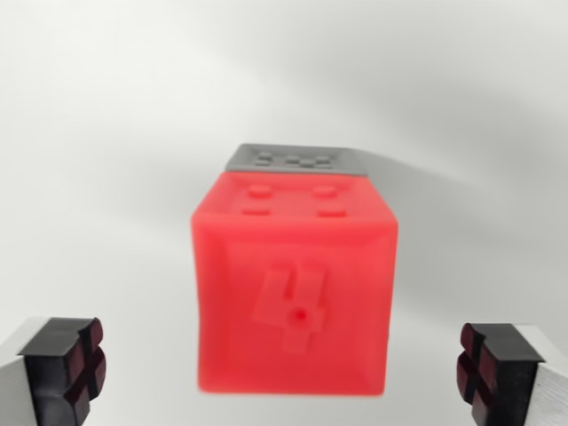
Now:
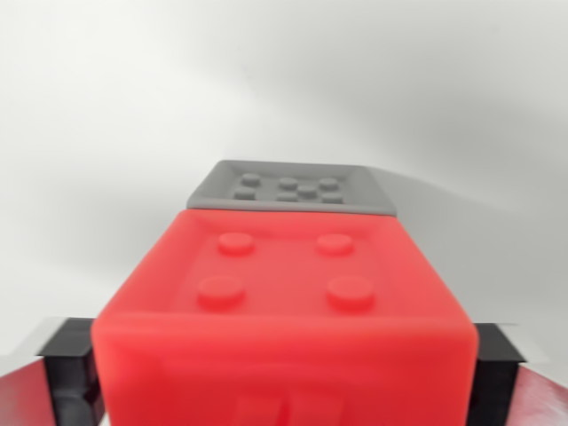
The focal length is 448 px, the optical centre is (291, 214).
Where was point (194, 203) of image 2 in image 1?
[230, 167]
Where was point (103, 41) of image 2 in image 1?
[155, 54]
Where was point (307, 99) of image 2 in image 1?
[307, 97]
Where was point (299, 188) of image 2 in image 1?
[301, 162]
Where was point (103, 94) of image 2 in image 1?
[154, 93]
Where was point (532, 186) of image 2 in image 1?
[476, 163]
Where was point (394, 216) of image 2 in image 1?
[366, 176]
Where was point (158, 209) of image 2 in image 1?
[193, 182]
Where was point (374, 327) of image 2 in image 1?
[345, 222]
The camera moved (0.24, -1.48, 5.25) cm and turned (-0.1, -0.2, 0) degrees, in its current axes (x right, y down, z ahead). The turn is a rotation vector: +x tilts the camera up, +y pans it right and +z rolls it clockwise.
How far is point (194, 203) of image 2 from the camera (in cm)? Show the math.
Same point in image 1: (230, 167)
Lens distortion: small
Corrected for the turn = (230, 167) rotated by (0.1, 0.2, 0) degrees = (232, 166)
Disparity in x = 232 - 194 = 38 px
Pixels from centre = 232 - 291 = -59 px
Depth = (focal length × move right - pixels from centre × move ahead) / disparity = (448 × 0.24 - (-59) × 5.25) / 38 = (107.52 - (-309.75)) / 38 = 417.27 / 38 = 11.0 cm
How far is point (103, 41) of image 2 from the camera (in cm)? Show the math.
Same point in image 1: (155, 54)
Lens distortion: small
Corrected for the turn = (155, 54) rotated by (0.1, 0.2, 0) degrees = (157, 53)
Disparity in x = 157 - 103 = 54 px
Pixels from centre = 157 - 291 = -134 px
Depth = (focal length × move right - pixels from centre × move ahead) / disparity = (448 × 0.24 - (-134) × 5.25) / 54 = (107.52 - (-703.5)) / 54 = 811.02 / 54 = 15.0 cm
